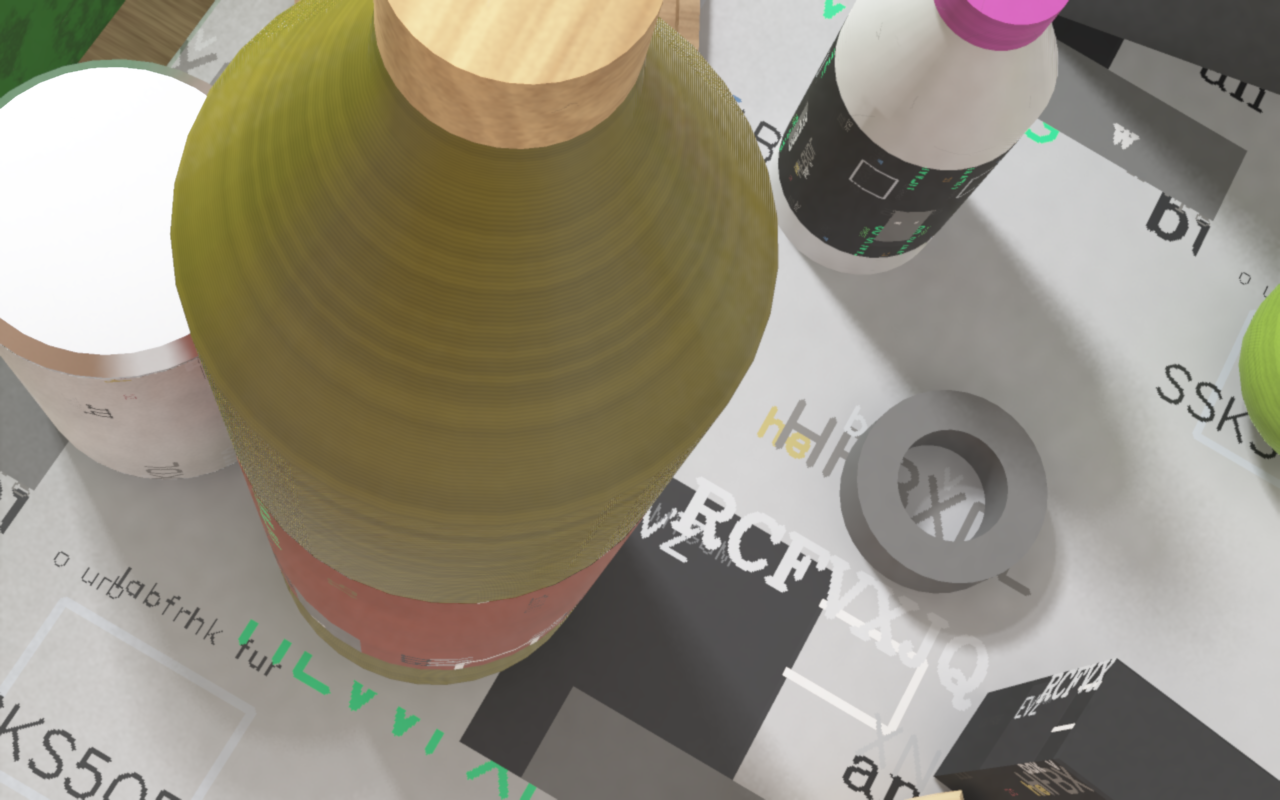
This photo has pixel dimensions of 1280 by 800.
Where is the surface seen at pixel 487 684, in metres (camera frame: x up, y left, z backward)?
(-0.077, 0.041, -0.457)

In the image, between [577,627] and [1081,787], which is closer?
[1081,787]

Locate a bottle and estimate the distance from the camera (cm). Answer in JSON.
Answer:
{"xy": [466, 303], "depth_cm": 20.2}

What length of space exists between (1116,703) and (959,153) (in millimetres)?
138

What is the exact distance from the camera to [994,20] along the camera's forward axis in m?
0.378

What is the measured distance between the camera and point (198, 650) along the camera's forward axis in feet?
1.472

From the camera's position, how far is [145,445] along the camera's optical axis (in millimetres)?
416

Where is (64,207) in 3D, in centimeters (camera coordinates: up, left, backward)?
(4.1, 12.4, -36.2)

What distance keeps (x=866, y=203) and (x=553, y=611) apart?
15.6cm

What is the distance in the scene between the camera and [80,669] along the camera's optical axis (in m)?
0.443

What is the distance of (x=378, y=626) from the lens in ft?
1.165

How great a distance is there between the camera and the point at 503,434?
0.721 feet

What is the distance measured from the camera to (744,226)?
233mm

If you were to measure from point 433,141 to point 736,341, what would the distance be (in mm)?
68

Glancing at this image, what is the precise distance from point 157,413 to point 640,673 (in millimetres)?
153

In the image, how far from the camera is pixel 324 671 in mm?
452

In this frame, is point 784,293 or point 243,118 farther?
point 784,293

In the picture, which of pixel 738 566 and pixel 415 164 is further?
pixel 738 566
